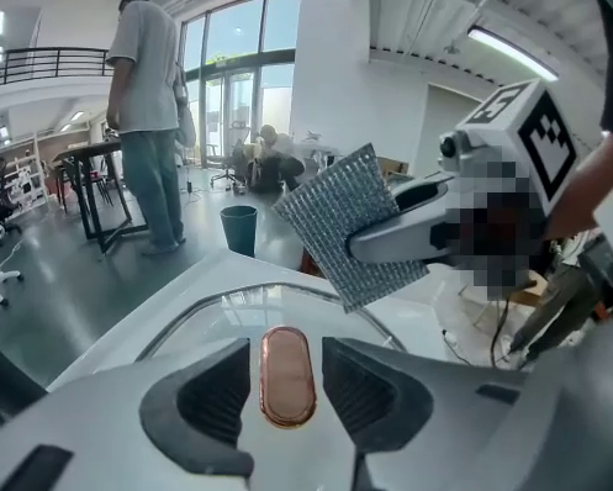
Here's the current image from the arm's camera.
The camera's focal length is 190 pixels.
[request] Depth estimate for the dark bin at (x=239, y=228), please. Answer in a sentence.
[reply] I'd estimate 1.07 m.
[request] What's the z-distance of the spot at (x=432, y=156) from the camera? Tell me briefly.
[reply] Looks like 3.16 m.
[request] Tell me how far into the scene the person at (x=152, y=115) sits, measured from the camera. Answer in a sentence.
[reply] It's 0.67 m away.
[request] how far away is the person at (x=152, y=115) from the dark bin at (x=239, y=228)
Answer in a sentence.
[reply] It comes to 0.83 m.
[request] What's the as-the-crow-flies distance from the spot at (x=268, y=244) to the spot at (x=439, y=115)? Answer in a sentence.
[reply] That's roughly 4.16 m.
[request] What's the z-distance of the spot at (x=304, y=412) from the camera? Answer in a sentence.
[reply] I'd say 0.07 m.
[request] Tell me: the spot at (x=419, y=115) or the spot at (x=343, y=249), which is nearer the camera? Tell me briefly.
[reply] Looks like the spot at (x=343, y=249).
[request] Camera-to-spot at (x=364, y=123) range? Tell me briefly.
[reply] Depth: 3.13 m.
